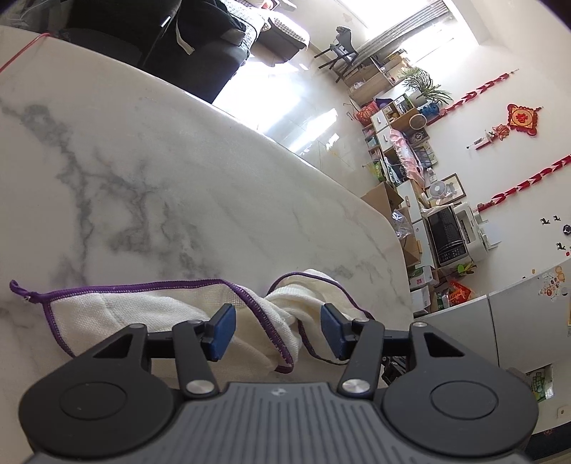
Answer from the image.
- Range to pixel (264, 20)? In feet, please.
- 6.2 feet
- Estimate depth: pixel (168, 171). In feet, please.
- 0.7 feet
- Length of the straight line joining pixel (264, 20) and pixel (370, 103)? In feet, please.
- 6.3 feet
